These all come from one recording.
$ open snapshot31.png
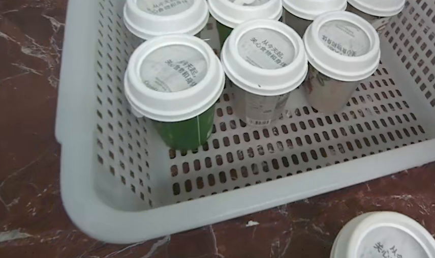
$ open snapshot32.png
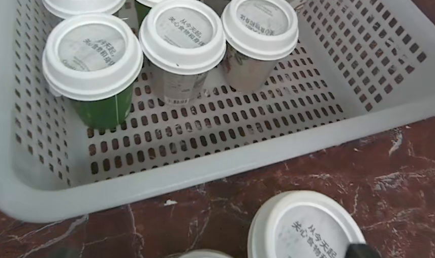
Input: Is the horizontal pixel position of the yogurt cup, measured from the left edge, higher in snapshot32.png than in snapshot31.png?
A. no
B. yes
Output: A
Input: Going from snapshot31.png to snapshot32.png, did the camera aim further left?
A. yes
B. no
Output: B
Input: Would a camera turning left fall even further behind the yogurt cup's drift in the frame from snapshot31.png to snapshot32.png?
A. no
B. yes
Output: A
